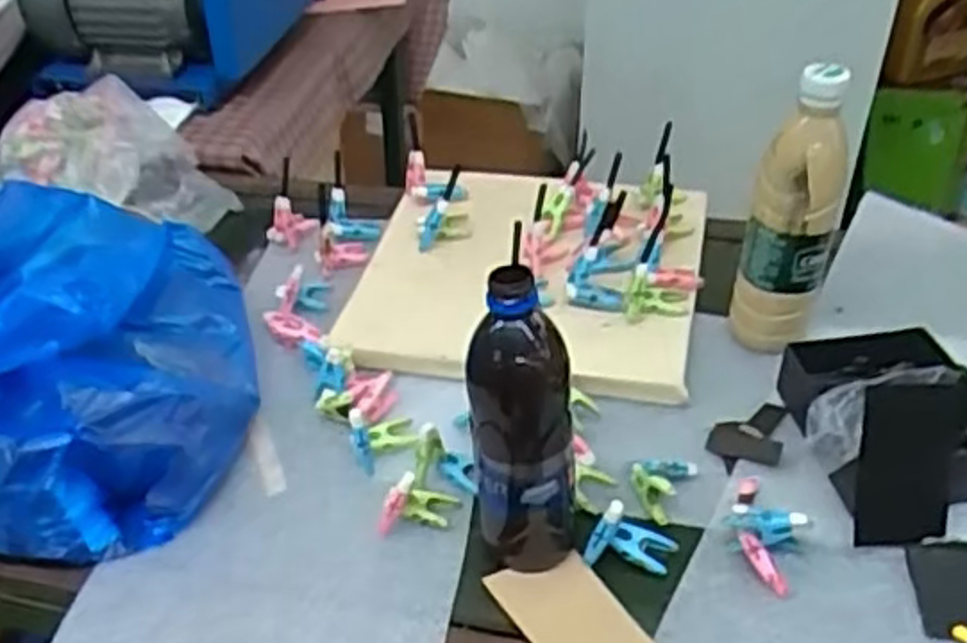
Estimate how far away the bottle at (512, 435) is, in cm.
63.8
